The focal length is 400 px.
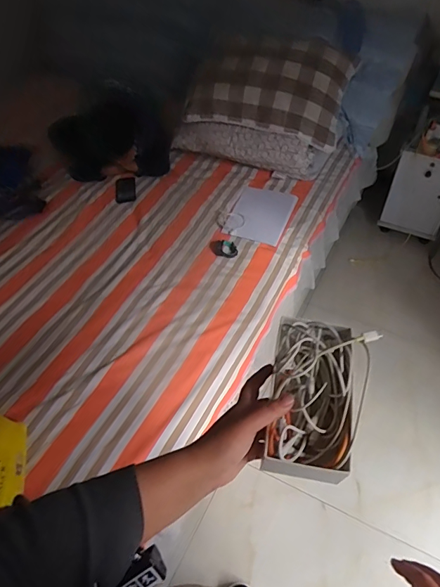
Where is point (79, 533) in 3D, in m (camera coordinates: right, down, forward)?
(-0.124, 0.212, 0.348)

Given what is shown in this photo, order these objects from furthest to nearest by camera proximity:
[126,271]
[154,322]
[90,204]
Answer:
[90,204] > [126,271] > [154,322]

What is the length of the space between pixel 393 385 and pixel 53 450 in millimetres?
1240

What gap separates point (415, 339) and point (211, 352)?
1.025 meters

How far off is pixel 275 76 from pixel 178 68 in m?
0.564

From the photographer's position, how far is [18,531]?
0.341 meters

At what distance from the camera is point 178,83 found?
1.829 meters

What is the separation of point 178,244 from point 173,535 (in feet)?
2.971

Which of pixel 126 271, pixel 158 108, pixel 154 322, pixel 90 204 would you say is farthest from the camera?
pixel 158 108

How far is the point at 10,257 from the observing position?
1.393 meters

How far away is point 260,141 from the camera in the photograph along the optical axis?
1541 millimetres

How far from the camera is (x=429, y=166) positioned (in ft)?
5.492

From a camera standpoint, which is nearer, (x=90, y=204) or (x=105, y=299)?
(x=105, y=299)

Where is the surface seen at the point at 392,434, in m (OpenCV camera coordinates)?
(0.590, 0.481, 1.336)

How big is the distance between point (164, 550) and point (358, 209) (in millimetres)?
1693

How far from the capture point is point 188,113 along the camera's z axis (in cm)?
155.3

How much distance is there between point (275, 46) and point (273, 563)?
1715 millimetres

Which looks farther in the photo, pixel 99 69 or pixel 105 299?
pixel 99 69

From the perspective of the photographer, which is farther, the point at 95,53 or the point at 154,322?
the point at 95,53

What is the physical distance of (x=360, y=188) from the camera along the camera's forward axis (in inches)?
75.17

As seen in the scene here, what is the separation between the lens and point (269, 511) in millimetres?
1267

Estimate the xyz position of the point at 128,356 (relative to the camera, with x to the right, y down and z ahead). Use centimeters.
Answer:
(-26.4, 18.2, 116.1)

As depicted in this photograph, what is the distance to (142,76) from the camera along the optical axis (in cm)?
177.7
